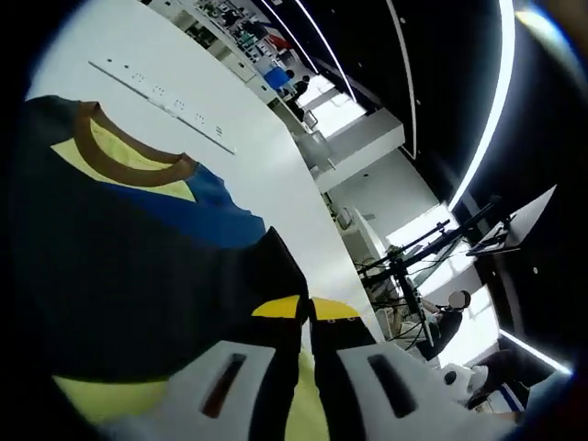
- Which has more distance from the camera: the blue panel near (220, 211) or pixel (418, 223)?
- My answer is pixel (418, 223).
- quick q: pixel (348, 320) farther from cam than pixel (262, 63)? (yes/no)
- no
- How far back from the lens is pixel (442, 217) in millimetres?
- Close to 3894 millimetres.
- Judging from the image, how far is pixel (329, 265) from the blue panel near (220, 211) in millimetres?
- It comes to 266 millimetres.
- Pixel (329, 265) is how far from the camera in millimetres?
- Depth: 385 millimetres.
